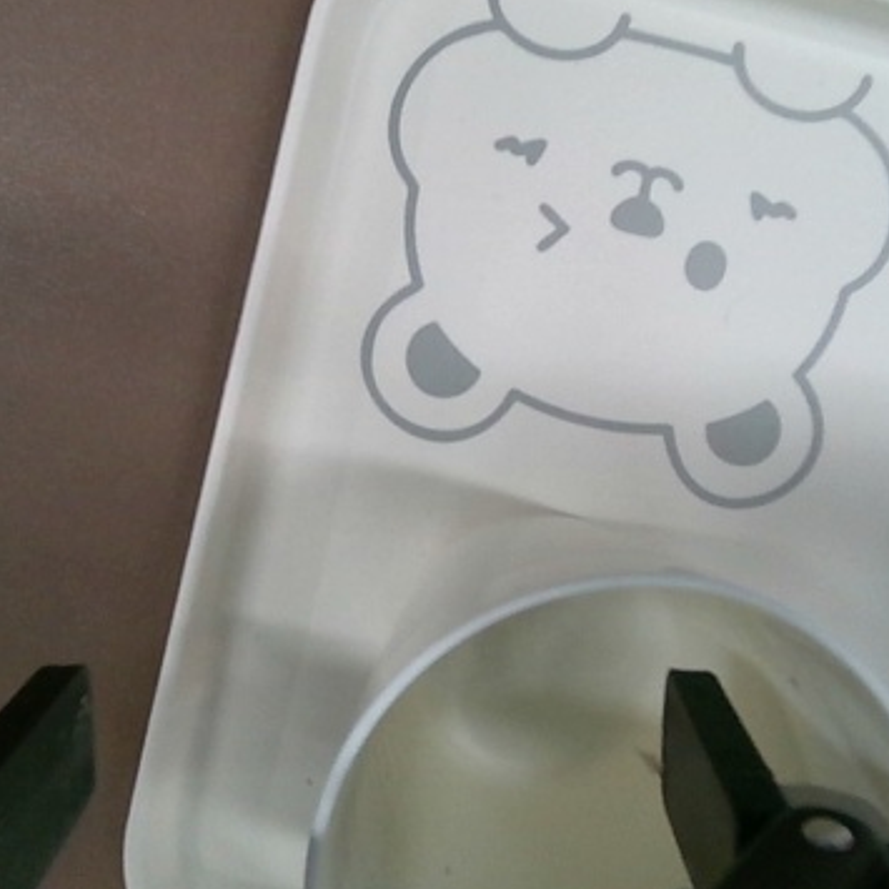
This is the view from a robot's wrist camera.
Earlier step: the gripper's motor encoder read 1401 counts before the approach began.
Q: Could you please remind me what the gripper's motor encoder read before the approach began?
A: 1401 counts
Q: How far away from the viewer does the bear drawing at x=632, y=261 sit? Answer in a sentence.
A: The depth is 193 millimetres.
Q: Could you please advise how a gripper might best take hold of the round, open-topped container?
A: Gently pinch its rim
Q: Find the gripper-frame vertical offset from the pointing axis to the bear drawing at x=632, y=261. Tell me briefly.
A: About 78 millimetres up.
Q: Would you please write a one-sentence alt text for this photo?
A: Dark gripper fingers hover near a round, open container on a pale tray decorated with a grey cartoon bear face.
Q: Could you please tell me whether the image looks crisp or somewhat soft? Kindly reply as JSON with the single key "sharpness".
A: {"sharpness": "somewhat soft"}
